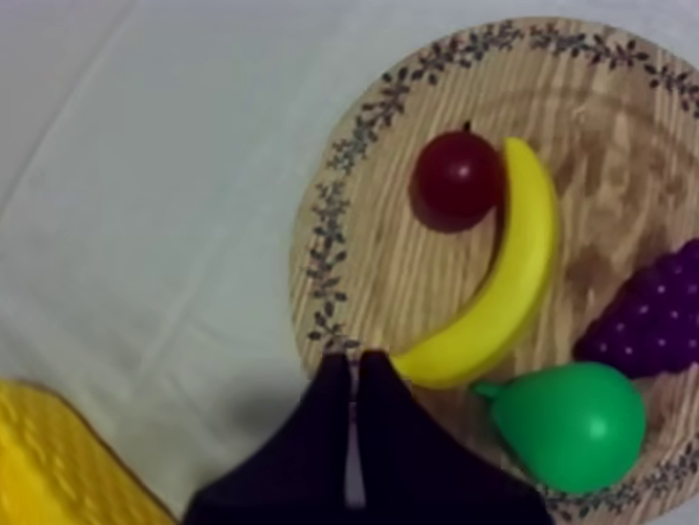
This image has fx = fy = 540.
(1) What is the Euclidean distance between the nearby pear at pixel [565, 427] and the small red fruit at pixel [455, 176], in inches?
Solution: Around 5.6 inches, point to point.
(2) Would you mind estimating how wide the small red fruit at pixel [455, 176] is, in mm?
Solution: About 53 millimeters.
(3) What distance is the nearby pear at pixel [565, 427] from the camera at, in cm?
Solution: Close to 23.9 centimeters.
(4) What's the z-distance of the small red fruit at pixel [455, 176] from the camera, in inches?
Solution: Depth: 11.1 inches.
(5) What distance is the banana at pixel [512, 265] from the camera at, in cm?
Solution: Somewhere near 27.9 centimeters.
